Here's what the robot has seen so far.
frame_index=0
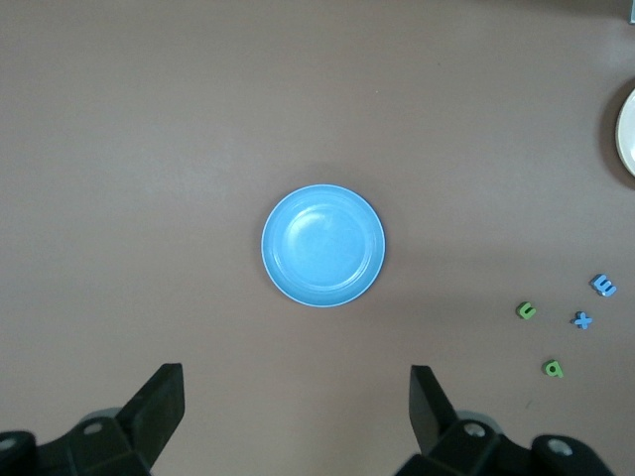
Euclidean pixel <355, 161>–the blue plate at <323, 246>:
5.9 inches
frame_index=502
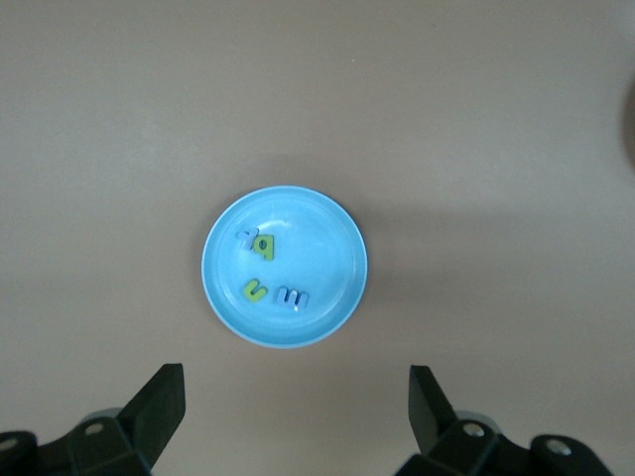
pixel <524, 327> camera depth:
21.5 inches
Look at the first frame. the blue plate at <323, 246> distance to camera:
25.4 inches
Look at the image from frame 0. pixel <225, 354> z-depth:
26.1 inches
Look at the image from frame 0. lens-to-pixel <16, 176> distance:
25.0 inches
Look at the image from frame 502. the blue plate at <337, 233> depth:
19.2 inches
